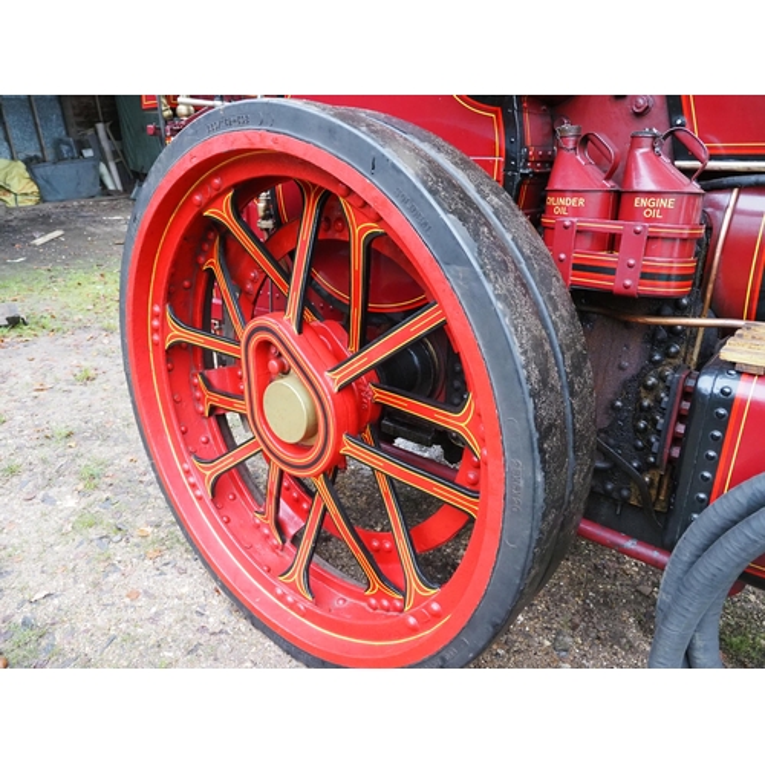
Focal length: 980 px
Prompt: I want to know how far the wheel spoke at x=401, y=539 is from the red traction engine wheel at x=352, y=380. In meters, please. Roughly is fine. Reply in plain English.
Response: Just about 0.4 metres.

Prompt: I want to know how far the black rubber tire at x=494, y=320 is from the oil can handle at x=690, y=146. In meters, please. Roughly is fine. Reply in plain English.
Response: Just about 0.6 metres.

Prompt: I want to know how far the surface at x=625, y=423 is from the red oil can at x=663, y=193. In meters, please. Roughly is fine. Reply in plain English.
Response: Just about 0.5 metres.

